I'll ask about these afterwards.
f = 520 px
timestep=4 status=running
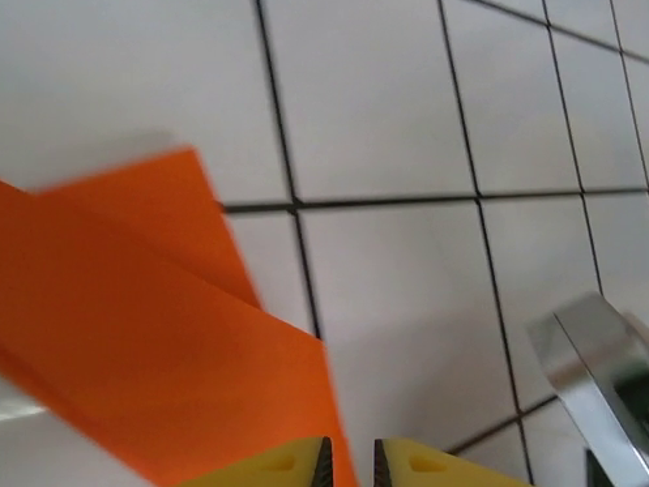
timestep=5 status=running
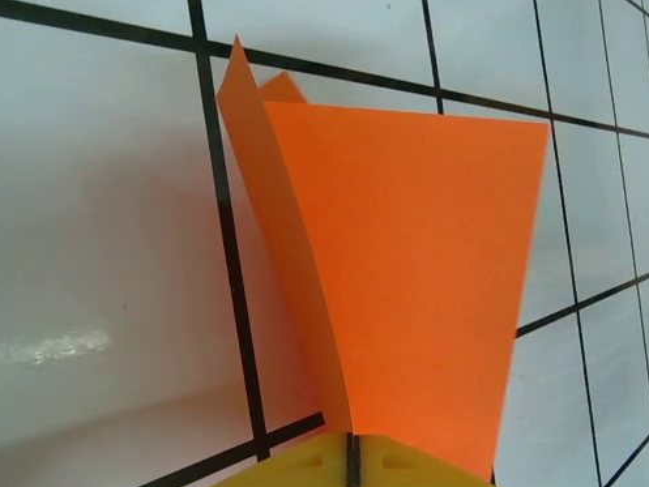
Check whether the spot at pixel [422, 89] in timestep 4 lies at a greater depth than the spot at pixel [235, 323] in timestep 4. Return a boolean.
true

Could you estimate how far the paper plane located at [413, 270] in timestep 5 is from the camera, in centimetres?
11.6 centimetres, roughly.

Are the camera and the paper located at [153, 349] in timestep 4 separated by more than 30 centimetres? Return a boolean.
false

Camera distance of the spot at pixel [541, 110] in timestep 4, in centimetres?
Roughly 28.0 centimetres.

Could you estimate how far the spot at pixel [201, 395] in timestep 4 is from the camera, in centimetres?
Looks like 14.0 centimetres.

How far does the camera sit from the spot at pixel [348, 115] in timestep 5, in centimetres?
Roughly 10.8 centimetres.

